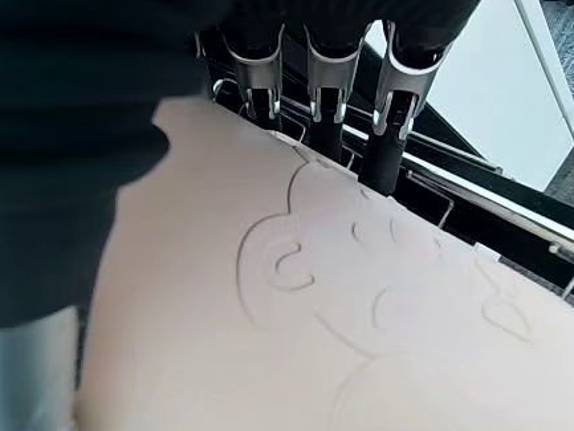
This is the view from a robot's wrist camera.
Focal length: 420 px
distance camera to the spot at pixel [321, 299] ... 91 mm
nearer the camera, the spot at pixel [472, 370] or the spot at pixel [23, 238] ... The spot at pixel [23, 238]
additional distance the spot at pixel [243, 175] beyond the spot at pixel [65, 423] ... 22 mm
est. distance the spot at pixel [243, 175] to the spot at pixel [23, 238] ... 48 mm
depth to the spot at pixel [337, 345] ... 89 mm
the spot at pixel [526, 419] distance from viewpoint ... 92 mm
